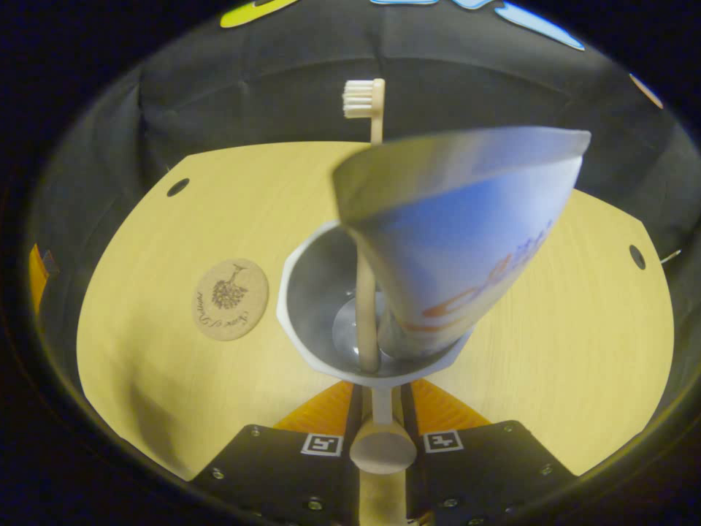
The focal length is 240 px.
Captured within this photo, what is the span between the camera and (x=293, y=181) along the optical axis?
31.4 cm

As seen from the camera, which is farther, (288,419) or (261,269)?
(261,269)

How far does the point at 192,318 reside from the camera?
0.20m

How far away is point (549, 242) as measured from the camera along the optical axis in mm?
212

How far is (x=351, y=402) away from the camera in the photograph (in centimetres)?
10.4

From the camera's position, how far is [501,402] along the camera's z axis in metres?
0.13

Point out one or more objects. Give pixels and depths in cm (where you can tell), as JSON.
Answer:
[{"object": "bench", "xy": [568, 329], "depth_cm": 15.0}, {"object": "cup", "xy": [309, 292]}]

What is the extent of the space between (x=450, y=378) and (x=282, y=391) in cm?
13.7

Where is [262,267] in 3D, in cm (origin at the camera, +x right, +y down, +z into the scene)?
(-9.2, 0.5, 23.4)

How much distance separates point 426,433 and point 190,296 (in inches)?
10.44

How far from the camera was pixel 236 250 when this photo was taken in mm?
250

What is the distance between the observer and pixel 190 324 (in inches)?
7.91

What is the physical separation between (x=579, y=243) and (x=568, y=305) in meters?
0.12

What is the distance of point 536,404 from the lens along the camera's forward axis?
11.8 centimetres

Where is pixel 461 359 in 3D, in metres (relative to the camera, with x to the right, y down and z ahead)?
(0.087, 0.089, 0.160)

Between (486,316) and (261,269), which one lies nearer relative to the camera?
(486,316)

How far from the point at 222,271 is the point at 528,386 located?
0.33m

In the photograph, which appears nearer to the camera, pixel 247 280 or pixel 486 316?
pixel 486 316
